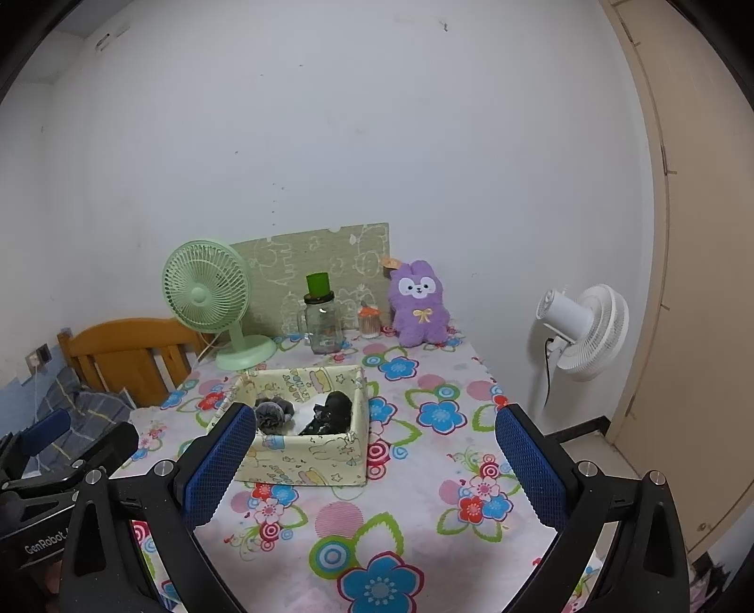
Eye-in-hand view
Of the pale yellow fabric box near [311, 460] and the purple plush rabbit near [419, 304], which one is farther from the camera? The purple plush rabbit
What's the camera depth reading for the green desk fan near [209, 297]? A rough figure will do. 532 millimeters
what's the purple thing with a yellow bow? A plush toy.
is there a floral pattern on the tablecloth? Yes, it's printed with colorful flowers.
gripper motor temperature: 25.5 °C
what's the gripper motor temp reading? The gripper motor is at 25.5 °C.
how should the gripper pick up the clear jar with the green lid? Grip it gently around the body and keep it upright, since it may be breakable.
